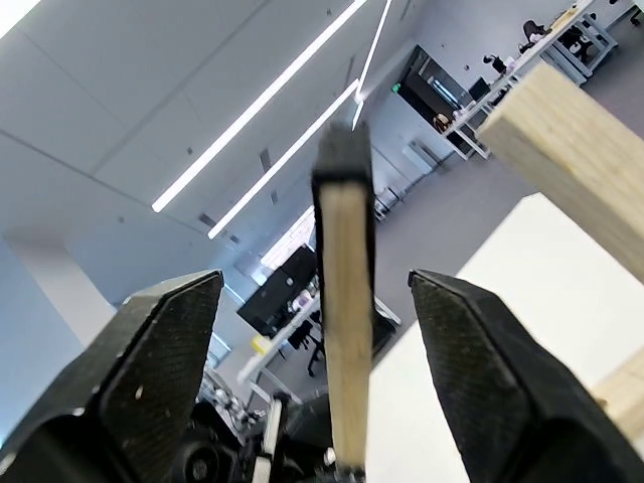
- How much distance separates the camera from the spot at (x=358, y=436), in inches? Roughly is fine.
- 5in
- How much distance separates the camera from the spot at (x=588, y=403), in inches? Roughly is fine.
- 2in
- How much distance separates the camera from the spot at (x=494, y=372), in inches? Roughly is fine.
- 2in
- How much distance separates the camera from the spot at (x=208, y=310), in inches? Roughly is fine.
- 3in
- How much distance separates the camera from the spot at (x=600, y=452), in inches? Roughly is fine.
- 2in
